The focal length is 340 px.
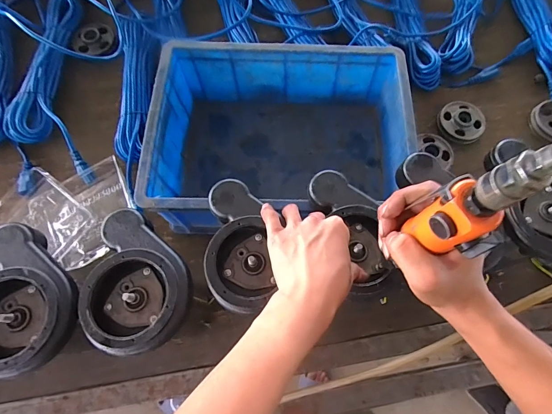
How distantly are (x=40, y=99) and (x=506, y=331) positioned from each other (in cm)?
82.4

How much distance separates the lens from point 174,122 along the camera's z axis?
60.9 centimetres

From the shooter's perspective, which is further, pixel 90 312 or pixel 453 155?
pixel 453 155

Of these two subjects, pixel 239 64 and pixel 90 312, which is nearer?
pixel 90 312

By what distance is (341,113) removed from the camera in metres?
0.710

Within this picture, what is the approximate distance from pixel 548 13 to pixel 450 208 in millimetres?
840

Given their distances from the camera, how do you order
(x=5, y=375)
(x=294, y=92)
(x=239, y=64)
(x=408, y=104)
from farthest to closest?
(x=294, y=92) > (x=239, y=64) > (x=408, y=104) > (x=5, y=375)

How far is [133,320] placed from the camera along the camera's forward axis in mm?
413

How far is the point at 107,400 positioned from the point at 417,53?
852 millimetres

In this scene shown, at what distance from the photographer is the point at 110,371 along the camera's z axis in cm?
54.4

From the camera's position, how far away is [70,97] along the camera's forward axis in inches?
28.54

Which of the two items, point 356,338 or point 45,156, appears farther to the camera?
point 45,156

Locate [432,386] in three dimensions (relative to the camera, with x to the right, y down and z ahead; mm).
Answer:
(243, 279, 516)

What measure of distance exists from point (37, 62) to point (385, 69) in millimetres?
680

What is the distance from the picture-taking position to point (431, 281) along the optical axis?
25.4 centimetres

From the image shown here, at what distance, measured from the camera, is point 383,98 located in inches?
24.92

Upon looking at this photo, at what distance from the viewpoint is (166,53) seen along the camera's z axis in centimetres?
57.8

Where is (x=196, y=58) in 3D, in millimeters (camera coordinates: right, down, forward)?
(-135, -257, 599)

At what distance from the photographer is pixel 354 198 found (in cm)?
43.1

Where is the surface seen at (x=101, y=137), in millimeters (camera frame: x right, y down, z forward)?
(-351, -141, 715)

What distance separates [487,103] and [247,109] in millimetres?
516

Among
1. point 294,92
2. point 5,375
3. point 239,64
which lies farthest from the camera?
point 294,92

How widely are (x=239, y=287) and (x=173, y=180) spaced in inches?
10.70
